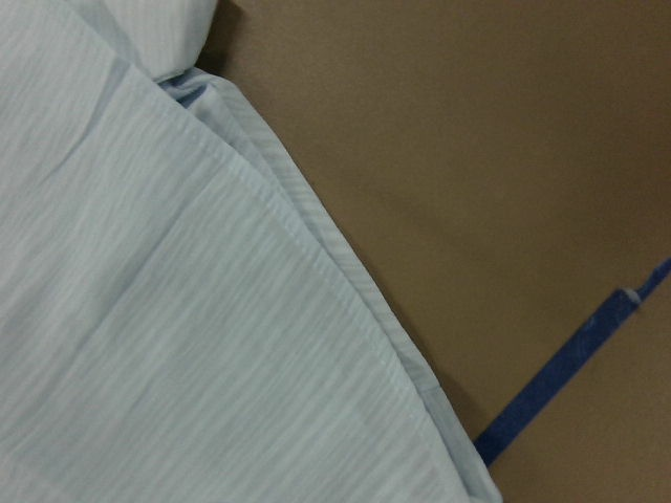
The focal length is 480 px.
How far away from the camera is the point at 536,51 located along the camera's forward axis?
0.618 feet

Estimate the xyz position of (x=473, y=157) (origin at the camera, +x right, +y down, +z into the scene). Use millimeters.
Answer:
(53, -36, 189)

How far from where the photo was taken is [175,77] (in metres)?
0.195

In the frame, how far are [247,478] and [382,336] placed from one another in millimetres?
76

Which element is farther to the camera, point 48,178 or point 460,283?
point 48,178

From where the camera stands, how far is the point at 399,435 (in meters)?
0.178

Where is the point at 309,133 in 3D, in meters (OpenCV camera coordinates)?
(-0.011, -0.048, 0.199)

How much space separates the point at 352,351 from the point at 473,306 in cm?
4.9

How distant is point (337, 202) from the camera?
0.196 m

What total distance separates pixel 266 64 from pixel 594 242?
0.487 ft

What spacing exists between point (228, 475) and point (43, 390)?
0.086m

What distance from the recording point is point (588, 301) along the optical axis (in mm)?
180

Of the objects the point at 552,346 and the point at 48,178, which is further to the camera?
the point at 48,178

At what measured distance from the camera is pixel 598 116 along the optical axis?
0.603ft

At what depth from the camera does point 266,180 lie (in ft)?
0.639

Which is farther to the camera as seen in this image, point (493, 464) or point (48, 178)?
point (48, 178)

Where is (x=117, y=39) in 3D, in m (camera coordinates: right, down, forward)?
(-0.091, -0.088, 0.202)

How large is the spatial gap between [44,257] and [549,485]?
0.727ft

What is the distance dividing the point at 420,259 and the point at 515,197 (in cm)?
4.3

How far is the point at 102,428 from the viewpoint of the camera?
19.9cm

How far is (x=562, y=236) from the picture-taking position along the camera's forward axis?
0.601 feet
